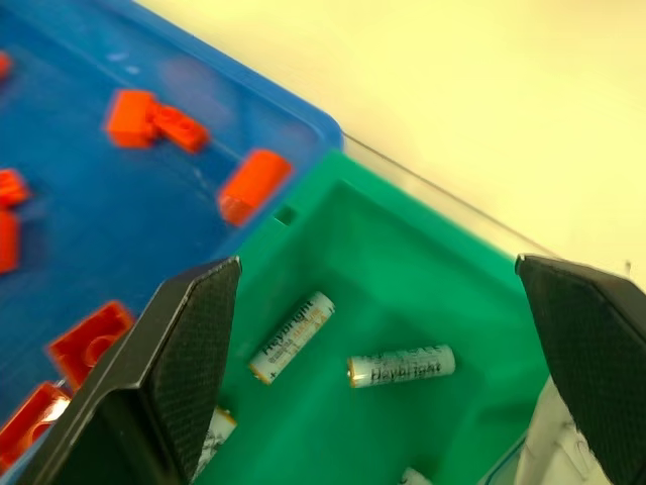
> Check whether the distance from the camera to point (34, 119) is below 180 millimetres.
No.
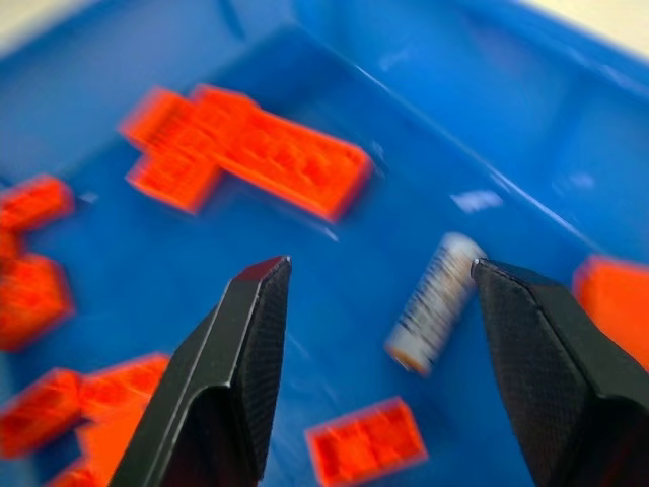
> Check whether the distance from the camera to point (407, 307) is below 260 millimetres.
Yes.
